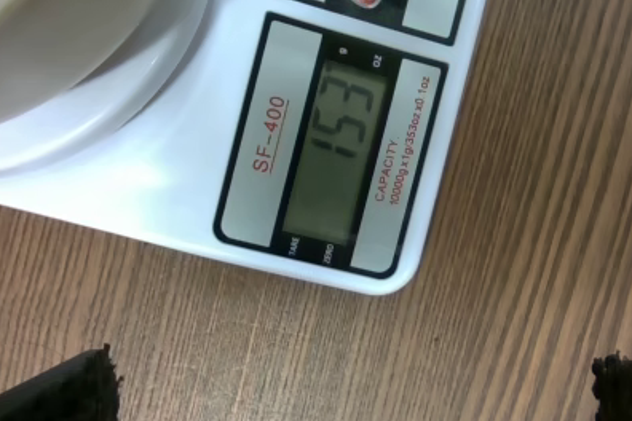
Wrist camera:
Which direction, left or right, would you tug the bowl at pixel (72, 3) to get it farther from the middle of the image? -> Left
For a person standing where the camera is and facing the same way, which hand, right or left, is farther from the bowl at pixel (72, 3)? -> Right
